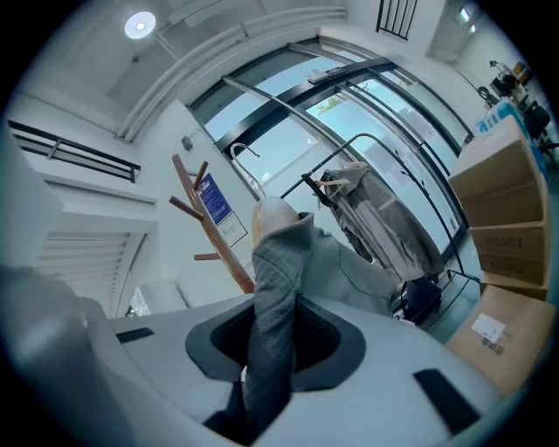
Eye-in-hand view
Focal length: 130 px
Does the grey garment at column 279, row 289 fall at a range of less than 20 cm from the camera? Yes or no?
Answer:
Yes
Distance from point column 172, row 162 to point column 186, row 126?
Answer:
54.1 cm
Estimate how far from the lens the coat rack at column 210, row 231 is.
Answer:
30.1 cm
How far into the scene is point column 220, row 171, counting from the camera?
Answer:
101.1 cm
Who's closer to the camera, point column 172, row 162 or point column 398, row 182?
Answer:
Point column 398, row 182
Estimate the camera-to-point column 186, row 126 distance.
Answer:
122.4 cm
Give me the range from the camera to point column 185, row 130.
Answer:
121.2 cm
